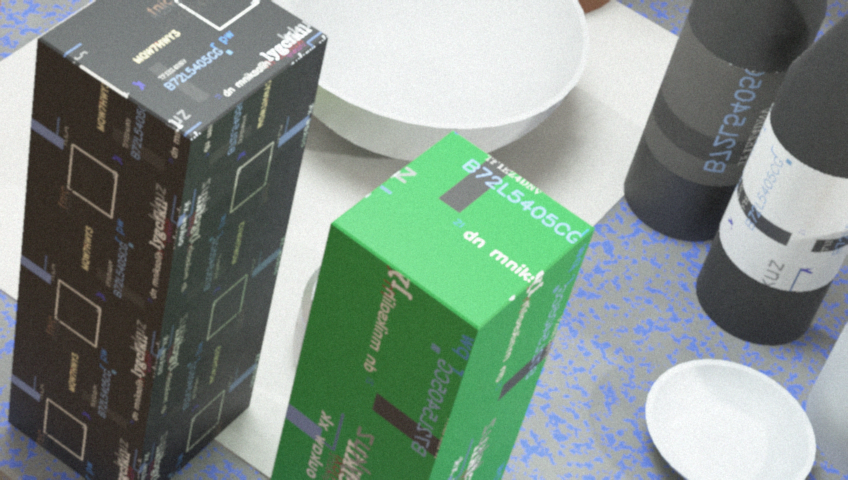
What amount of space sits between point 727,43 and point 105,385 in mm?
330

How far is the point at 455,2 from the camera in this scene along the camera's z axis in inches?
41.70

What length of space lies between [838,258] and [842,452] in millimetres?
90

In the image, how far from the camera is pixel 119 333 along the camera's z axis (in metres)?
0.758

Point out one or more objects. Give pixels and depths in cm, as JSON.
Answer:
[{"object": "bowl", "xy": [728, 424], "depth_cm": 92.0}]

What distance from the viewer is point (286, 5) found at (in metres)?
1.013

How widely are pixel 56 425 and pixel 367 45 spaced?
0.314m

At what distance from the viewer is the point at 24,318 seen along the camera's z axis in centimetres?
79.2

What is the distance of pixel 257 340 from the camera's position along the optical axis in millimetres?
836

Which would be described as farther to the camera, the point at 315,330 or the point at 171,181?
the point at 315,330

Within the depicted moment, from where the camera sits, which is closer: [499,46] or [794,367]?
[794,367]

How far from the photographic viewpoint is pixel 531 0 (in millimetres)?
1041

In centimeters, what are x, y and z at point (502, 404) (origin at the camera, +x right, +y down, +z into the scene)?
(3.0, 6.3, 75.9)

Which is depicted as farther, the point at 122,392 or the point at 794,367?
the point at 794,367

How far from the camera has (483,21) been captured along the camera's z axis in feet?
3.462

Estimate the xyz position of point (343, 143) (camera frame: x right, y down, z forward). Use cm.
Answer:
(-4.0, -4.9, 100.2)

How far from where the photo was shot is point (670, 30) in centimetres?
112.1

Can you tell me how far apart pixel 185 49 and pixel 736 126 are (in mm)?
338
